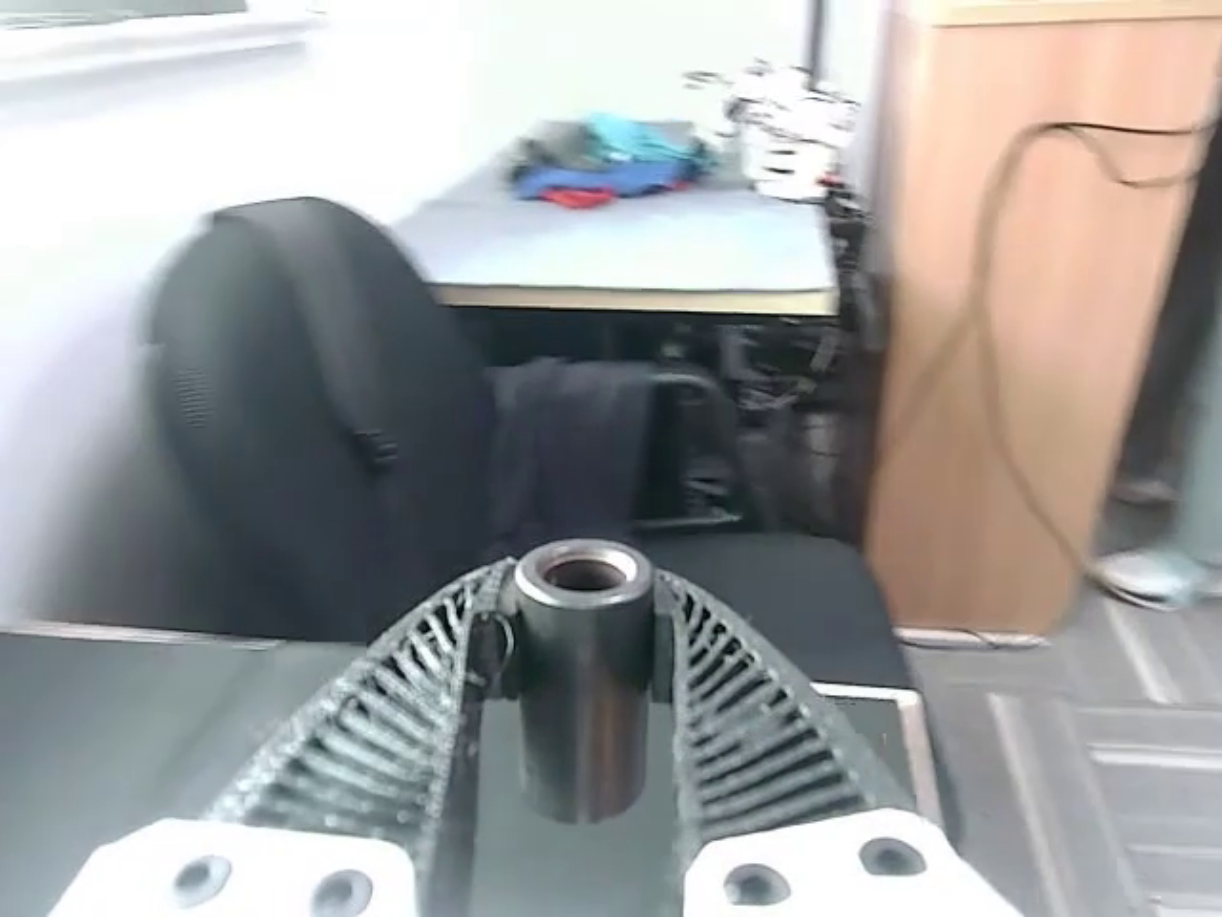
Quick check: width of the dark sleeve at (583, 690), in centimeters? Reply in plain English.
A gripper closing on the dark sleeve at (583, 690) needs an opening of about 1.9cm.
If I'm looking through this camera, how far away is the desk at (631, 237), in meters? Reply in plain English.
The desk at (631, 237) is at a depth of 0.848m.
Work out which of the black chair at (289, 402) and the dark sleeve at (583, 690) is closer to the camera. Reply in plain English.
Checking the black chair at (289, 402) against the dark sleeve at (583, 690), the one with less depth is the dark sleeve.
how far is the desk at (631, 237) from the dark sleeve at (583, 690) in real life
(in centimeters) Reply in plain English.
Going straight from the dark sleeve at (583, 690) to the desk at (631, 237) covers 76.4cm.
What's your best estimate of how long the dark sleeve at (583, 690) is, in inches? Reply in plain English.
The real-world length of the dark sleeve at (583, 690) comes to approximately 1.7in.
